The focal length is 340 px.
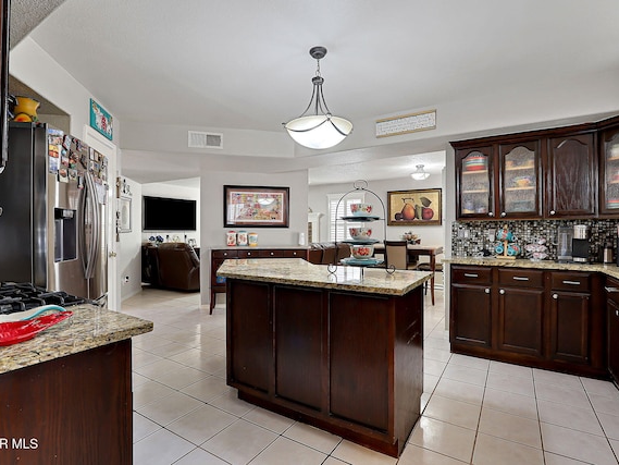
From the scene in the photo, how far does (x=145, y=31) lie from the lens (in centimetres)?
226

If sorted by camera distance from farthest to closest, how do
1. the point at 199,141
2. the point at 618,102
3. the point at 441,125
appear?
the point at 199,141
the point at 441,125
the point at 618,102

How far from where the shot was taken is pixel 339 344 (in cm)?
190

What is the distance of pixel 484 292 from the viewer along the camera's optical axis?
3115 millimetres

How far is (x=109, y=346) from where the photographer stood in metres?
0.98

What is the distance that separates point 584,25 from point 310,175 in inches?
215

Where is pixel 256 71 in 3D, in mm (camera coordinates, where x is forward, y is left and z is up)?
(2809, 437, 1321)

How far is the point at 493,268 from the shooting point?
10.1 feet

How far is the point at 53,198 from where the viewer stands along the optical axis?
76.3 inches

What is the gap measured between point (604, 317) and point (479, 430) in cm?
153

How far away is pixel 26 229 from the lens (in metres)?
1.82

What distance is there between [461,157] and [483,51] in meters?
1.16

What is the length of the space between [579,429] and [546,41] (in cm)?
249

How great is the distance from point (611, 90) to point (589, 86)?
160 millimetres

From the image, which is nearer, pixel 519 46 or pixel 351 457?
pixel 351 457

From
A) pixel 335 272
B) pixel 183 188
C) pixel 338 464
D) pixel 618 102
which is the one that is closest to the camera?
pixel 338 464

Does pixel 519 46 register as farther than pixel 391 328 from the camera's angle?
Yes

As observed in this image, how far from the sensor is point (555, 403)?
2318mm

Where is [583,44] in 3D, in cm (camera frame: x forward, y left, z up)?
(238, -191, 131)

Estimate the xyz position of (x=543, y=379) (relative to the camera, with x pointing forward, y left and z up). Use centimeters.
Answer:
(270, -185, -116)

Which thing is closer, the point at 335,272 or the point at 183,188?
the point at 335,272

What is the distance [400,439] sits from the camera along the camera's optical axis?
182 cm

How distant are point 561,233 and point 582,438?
1915mm
